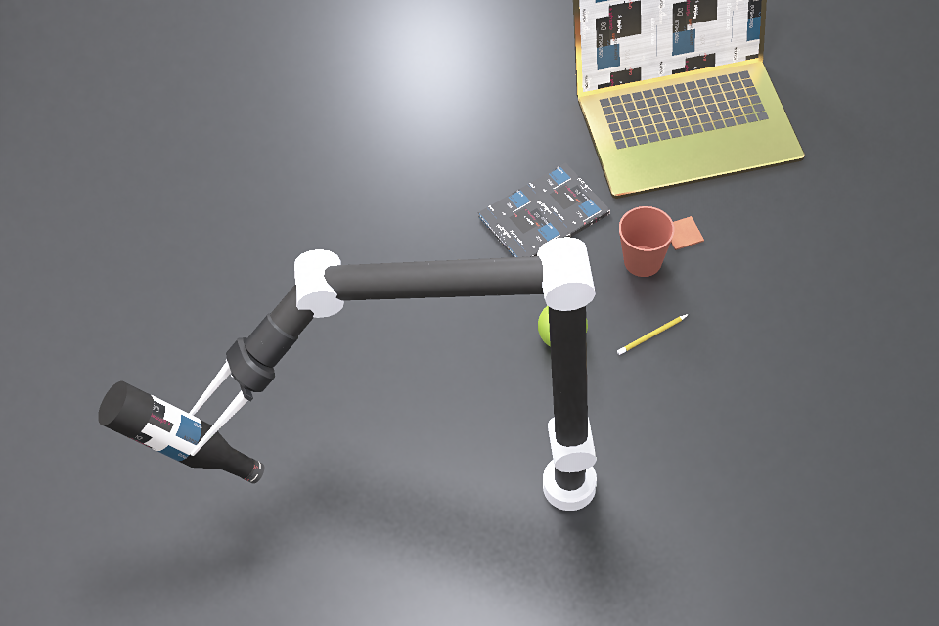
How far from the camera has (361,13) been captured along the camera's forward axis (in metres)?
2.733

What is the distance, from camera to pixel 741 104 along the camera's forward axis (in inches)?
101.27

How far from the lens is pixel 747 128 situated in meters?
2.544

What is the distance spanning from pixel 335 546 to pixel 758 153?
3.147ft

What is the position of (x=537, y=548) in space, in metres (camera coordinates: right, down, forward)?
(0.096, 0.332, 2.151)

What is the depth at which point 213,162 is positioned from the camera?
100.53 inches

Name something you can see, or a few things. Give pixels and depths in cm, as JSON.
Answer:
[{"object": "bottle", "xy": [171, 431], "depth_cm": 191.0}, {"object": "laptop", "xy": [678, 92], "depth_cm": 259.2}]

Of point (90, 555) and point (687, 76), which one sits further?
point (687, 76)

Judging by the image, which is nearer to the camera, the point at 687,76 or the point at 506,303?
the point at 506,303

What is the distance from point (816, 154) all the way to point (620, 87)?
0.347m

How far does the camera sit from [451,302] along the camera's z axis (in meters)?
2.385

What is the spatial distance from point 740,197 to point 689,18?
0.315 meters

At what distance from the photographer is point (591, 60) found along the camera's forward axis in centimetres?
254.7

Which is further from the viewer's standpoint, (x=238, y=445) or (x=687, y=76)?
(x=687, y=76)

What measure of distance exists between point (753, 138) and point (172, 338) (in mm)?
1002

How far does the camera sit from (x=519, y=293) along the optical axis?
5.792ft

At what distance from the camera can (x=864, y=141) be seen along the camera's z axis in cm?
253.7

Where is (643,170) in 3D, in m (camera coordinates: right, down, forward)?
(0.285, -0.233, 2.502)
